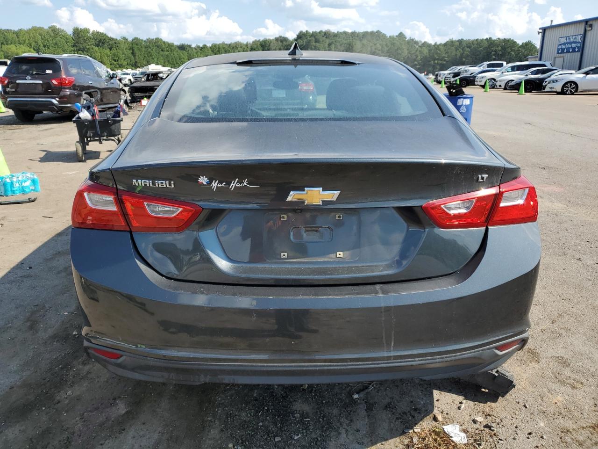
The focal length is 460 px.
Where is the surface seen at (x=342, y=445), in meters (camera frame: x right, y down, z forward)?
(0.20, 1.01, 2.10)

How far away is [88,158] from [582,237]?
830cm

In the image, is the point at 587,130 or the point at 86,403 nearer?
the point at 86,403

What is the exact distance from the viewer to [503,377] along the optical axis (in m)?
2.31

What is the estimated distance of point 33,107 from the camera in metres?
13.5

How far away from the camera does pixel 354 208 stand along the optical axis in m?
1.76

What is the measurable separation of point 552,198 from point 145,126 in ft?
17.7

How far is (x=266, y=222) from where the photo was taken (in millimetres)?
1768

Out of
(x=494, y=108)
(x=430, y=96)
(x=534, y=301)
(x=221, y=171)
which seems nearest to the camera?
(x=221, y=171)

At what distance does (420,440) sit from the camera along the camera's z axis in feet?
6.98

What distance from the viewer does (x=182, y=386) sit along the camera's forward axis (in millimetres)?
2514

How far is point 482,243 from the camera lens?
1.83 metres

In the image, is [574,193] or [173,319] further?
[574,193]

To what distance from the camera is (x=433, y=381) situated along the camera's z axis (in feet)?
8.43

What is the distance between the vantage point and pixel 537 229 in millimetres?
1975

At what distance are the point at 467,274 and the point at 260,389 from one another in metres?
1.30

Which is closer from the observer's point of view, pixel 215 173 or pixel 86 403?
pixel 215 173

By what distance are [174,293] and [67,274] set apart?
2.58 metres

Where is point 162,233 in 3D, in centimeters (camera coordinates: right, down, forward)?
(-53, 3, 178)

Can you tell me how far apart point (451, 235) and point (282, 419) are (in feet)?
4.04

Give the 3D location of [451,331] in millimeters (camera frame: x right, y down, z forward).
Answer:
(599, 419, 1798)

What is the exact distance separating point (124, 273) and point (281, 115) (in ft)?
3.64

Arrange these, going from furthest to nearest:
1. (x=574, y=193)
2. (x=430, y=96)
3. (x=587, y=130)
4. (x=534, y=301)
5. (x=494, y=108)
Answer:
(x=494, y=108) → (x=587, y=130) → (x=574, y=193) → (x=534, y=301) → (x=430, y=96)
